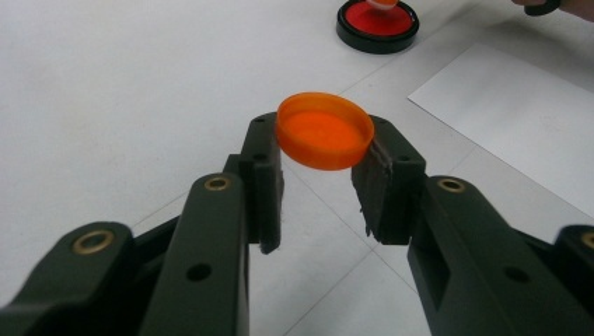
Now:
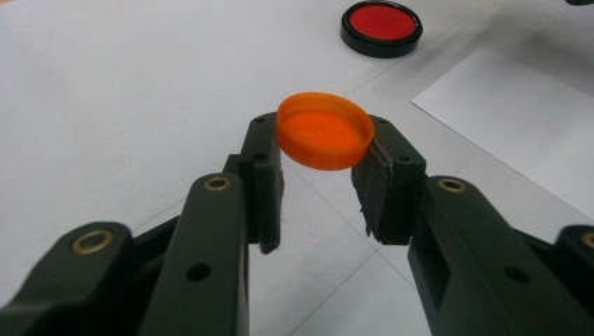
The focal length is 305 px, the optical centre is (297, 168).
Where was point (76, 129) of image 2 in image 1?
[68, 128]
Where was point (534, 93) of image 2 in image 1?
[531, 88]
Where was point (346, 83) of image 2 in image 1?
[342, 80]
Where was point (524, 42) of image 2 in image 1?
[521, 37]
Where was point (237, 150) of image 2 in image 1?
[235, 150]
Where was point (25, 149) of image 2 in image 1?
[16, 149]
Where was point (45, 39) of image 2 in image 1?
[36, 37]
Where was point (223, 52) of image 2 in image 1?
[217, 49]
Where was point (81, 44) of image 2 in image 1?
[73, 41]
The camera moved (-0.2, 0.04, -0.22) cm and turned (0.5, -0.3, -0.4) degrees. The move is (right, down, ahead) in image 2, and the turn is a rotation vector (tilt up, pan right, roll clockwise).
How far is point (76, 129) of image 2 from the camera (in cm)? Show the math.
In image 1: (68, 128)
Lens distortion: small
Without the rotation = (68, 128) rotated by (-0.5, 0.3, 0.4) degrees = (71, 129)
Parallax in x = 71 - 76 = -5 px, too small to triangulate
Depth ≈ 20.1 cm
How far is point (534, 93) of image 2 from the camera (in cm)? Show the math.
In image 1: (531, 88)
Lens distortion: small
Without the rotation = (531, 88) rotated by (-0.5, 0.3, 0.4) degrees = (534, 92)
Parallax in y = 92 - 93 = -1 px, too small to triangulate
Depth ≈ 23.1 cm
